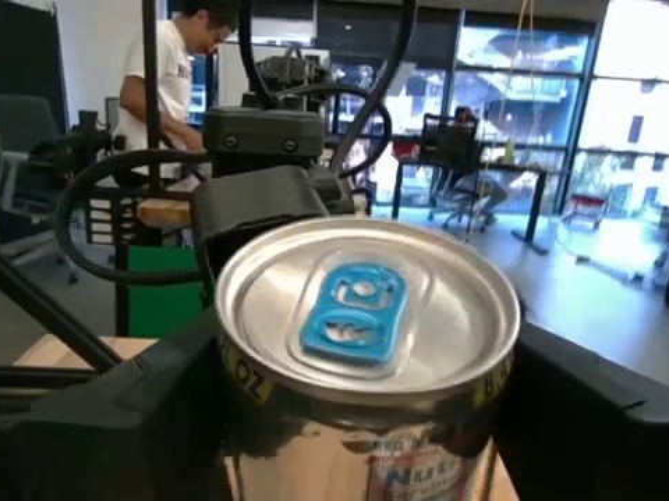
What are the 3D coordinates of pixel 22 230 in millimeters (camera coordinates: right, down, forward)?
(-2130, -137, 2993)

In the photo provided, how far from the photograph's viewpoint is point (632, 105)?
4475mm

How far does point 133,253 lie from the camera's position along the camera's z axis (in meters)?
1.496

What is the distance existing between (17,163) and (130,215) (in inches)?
58.49

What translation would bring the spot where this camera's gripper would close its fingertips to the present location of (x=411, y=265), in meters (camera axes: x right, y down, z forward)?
(0.009, -0.014, -0.021)

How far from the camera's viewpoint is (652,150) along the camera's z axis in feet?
14.710

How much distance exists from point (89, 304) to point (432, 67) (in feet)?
12.192

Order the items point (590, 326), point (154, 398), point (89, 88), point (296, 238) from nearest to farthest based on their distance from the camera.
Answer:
1. point (154, 398)
2. point (296, 238)
3. point (590, 326)
4. point (89, 88)

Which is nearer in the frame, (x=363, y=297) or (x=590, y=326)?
(x=363, y=297)

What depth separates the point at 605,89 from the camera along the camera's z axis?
4.497 m

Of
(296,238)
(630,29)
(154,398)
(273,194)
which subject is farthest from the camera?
(630,29)

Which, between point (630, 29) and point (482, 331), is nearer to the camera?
point (482, 331)

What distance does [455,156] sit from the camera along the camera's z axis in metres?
4.050

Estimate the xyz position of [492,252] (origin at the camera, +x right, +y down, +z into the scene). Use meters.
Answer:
(1.431, 0.018, 4.160)

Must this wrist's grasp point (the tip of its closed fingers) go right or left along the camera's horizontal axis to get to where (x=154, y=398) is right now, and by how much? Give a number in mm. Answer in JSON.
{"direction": "left", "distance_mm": 31}

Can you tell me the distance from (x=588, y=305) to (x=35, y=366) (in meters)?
3.343

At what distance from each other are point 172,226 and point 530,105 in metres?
4.181

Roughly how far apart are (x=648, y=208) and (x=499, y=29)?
2.302m

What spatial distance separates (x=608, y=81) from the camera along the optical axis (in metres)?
4.469

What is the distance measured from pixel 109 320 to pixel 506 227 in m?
3.956

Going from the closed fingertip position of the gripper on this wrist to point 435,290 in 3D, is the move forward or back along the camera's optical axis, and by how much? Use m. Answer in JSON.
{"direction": "back", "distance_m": 0.026}

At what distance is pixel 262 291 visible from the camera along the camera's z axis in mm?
81

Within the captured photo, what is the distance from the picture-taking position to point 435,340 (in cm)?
7.4

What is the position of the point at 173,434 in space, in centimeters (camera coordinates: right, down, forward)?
(-2.5, 2.8, 6.8)

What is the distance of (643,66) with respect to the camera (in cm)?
438.5

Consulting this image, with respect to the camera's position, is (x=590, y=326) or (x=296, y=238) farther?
(x=590, y=326)

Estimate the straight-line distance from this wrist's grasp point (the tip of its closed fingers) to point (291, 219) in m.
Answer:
0.057
